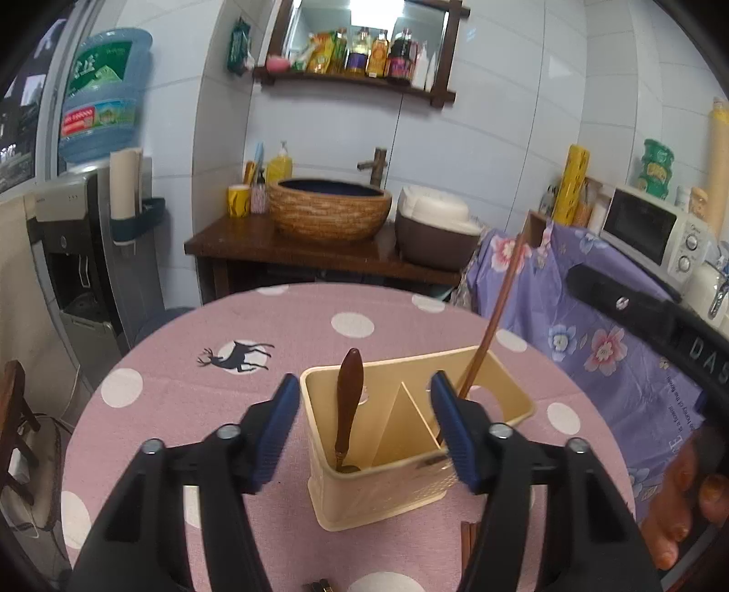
Input: How far away does the spot at pixel 405,387 sit from the point where this was shot in mm? No need to be exact.
Output: 192 mm
Input: For this image, determine the depth of the spot at pixel 187,250. Give it in mm. No need to be exact.
Output: 662 mm
Input: Distance of the spot at pixel 440,261 from the lens in mm? No need to be exact.
Output: 714 mm
Input: Guess how far the spot at pixel 259,382 is from the lens. Give it in mm. No need to be exact.
Output: 327 mm
Input: In terms of depth, which comes first from the camera: the spot at pixel 506,390 or the spot at pixel 376,218?
Output: the spot at pixel 506,390
